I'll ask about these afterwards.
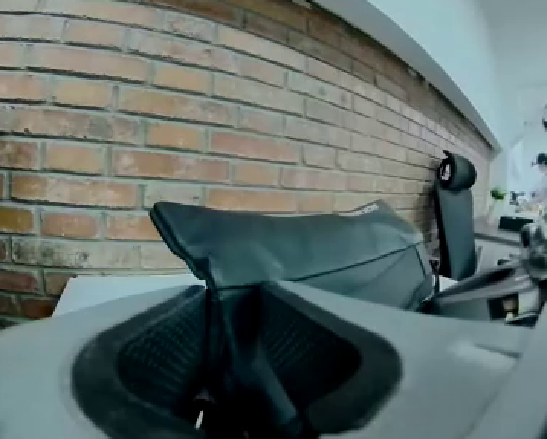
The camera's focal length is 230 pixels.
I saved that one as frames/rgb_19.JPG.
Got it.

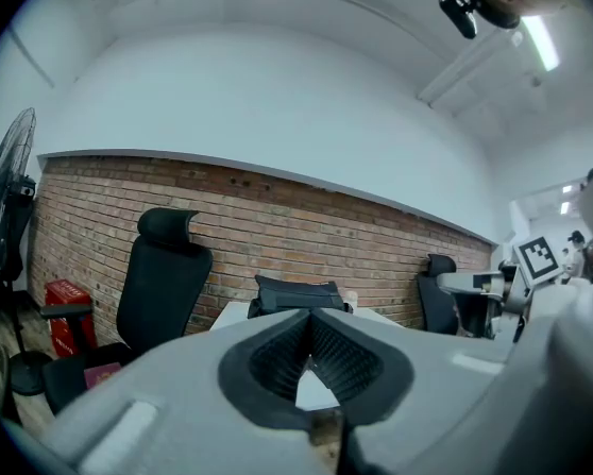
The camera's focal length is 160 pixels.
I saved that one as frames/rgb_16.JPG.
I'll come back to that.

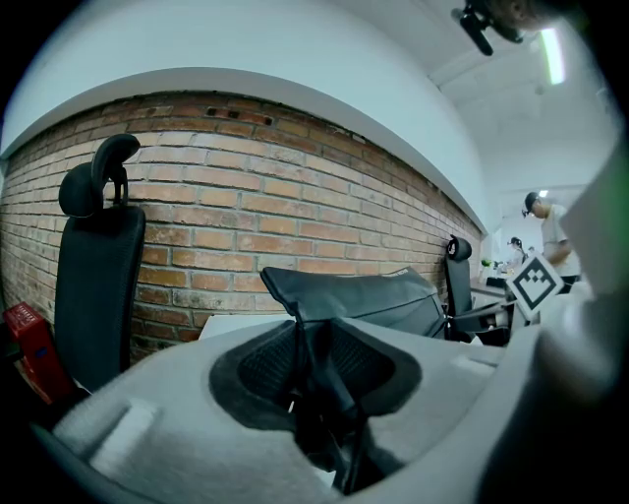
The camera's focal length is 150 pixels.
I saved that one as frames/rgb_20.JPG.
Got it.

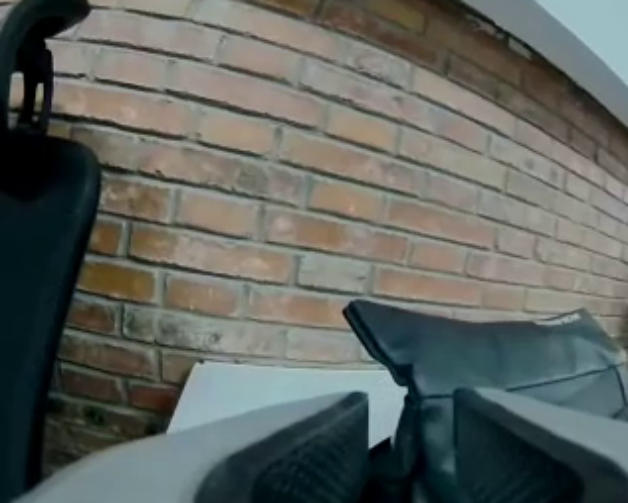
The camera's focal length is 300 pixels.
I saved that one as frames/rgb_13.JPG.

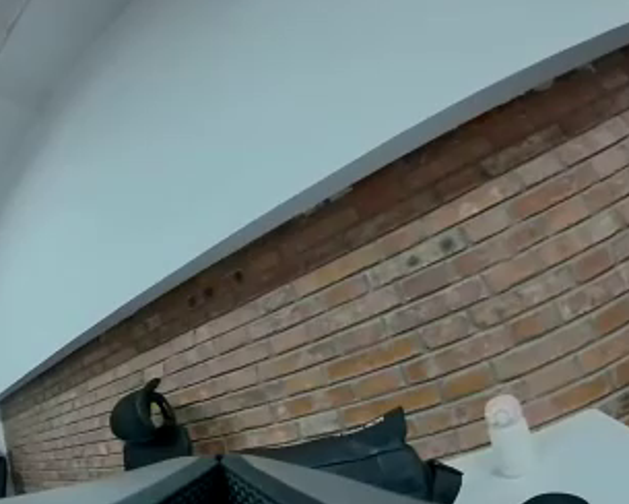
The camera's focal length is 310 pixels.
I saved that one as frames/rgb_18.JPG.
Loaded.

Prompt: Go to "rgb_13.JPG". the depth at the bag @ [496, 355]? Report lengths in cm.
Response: about 14.4 centimetres

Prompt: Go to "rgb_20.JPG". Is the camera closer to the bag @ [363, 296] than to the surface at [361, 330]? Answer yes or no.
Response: no

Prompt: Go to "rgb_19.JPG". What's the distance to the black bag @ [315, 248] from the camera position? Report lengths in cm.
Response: about 14.6 centimetres

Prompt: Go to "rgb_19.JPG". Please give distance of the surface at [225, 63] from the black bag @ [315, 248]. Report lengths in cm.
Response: about 42.9 centimetres

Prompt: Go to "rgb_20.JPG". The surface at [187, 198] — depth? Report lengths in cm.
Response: about 31.7 centimetres

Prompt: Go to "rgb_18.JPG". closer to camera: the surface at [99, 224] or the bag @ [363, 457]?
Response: the bag @ [363, 457]

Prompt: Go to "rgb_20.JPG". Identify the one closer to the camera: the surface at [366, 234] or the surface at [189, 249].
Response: the surface at [189, 249]

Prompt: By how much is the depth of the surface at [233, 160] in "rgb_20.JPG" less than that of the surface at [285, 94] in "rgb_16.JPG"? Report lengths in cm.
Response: 40.1 centimetres

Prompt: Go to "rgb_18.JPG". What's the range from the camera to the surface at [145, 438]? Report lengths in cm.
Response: about 66.0 centimetres

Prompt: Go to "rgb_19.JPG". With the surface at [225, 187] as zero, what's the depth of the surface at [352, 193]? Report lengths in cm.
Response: about 22.2 centimetres

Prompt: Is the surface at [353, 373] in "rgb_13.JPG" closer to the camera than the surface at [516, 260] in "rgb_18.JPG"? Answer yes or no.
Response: yes

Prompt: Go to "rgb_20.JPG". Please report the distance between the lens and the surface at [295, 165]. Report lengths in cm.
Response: about 43.3 centimetres

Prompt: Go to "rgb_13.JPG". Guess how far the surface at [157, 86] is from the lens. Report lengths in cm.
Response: about 39.9 centimetres

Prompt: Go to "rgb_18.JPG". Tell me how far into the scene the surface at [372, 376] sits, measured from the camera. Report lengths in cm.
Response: about 70.2 centimetres

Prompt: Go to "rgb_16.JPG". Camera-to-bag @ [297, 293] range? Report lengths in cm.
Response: about 49.4 centimetres

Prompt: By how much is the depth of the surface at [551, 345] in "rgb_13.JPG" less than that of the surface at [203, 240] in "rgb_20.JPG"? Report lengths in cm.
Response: 17.4 centimetres

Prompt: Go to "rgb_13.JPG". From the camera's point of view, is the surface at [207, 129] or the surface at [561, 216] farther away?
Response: the surface at [561, 216]

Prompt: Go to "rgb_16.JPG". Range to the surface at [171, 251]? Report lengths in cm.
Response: about 58.2 centimetres

